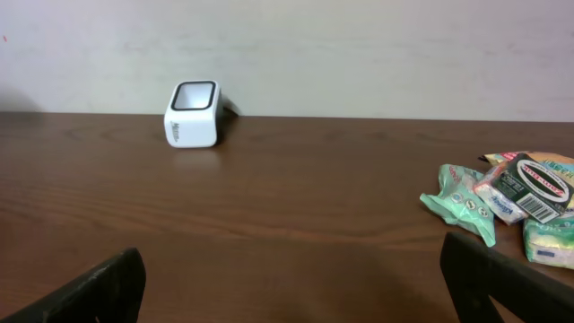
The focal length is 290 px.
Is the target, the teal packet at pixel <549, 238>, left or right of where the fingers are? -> Right.
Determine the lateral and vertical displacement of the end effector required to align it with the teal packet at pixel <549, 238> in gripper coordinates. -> Right by 25.9 cm and down by 11.6 cm.
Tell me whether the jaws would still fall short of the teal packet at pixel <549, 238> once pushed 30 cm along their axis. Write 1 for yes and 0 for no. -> 0
